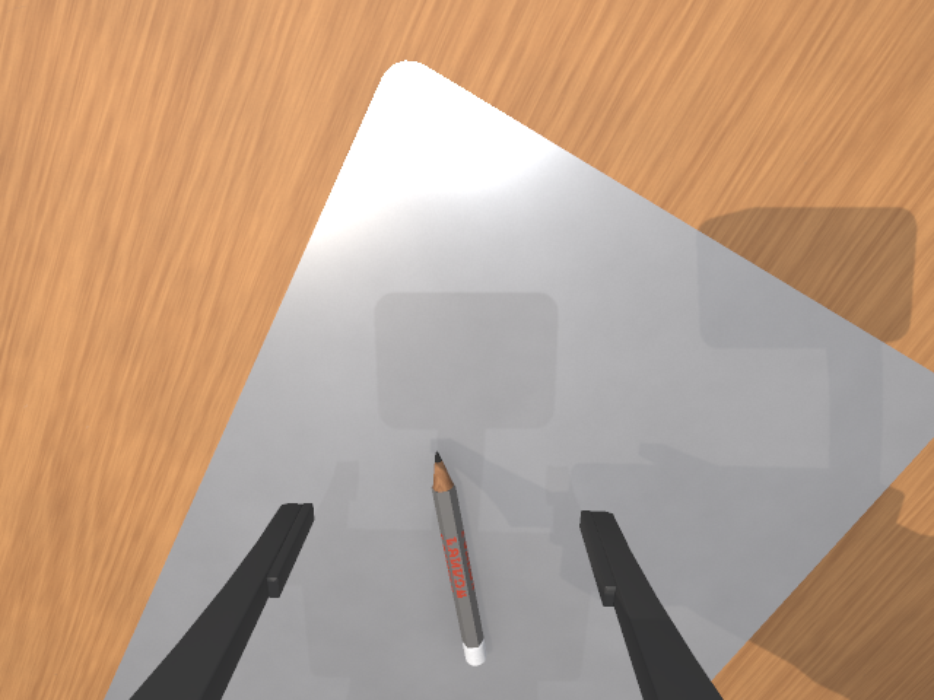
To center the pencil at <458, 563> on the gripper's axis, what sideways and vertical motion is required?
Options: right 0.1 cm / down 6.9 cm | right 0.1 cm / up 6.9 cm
right 0.1 cm / down 6.9 cm
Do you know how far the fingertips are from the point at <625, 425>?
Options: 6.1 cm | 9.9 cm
9.9 cm
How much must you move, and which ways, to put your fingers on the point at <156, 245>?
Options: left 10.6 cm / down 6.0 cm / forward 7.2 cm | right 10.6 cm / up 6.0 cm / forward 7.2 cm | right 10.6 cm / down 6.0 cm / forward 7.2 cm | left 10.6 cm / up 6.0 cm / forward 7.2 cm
left 10.6 cm / up 6.0 cm / forward 7.2 cm
